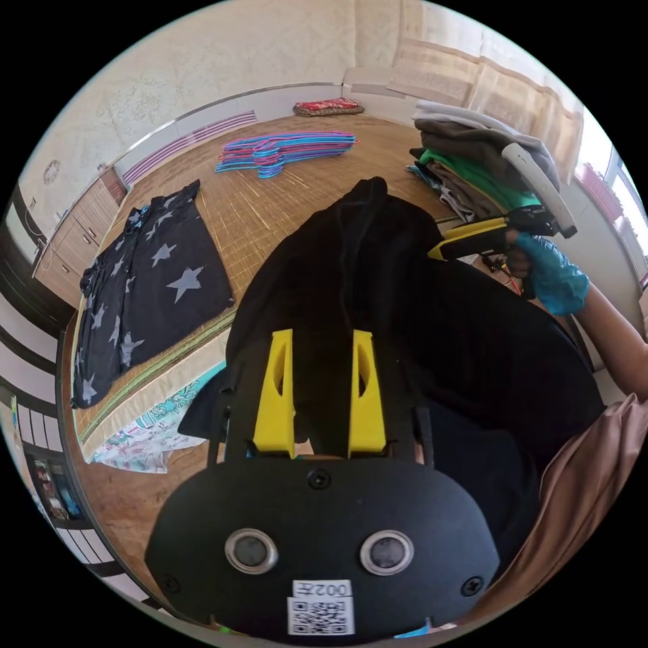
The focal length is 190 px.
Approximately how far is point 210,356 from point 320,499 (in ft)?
0.72

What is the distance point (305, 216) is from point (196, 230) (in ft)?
0.79

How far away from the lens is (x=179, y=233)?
0.32 meters

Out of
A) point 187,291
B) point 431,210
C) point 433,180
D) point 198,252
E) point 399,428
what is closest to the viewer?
point 399,428

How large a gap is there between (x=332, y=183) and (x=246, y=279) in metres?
0.31

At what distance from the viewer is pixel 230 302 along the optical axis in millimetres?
235

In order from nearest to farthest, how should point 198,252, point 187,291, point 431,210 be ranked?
point 187,291 < point 198,252 < point 431,210

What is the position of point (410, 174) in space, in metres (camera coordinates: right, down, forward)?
(0.239, -0.439, 0.409)

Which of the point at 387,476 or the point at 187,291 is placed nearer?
the point at 387,476

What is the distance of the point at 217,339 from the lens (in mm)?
216

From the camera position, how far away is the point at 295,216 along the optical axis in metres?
0.31

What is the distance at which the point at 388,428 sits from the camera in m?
0.07

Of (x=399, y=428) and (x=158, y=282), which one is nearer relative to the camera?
(x=399, y=428)

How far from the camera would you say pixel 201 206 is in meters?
0.36

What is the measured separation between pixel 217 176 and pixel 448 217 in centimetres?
69.9

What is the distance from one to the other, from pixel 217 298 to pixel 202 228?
212 mm

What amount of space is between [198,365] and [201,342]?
0.03 m

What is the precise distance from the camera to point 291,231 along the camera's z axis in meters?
0.29

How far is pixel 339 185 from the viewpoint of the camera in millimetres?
358

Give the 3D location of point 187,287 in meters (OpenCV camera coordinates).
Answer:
(-0.222, -0.064, 0.252)

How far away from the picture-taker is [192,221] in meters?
0.33

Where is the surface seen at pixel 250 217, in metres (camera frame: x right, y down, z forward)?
(-0.148, -0.213, 0.315)

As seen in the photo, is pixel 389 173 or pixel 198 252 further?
pixel 389 173
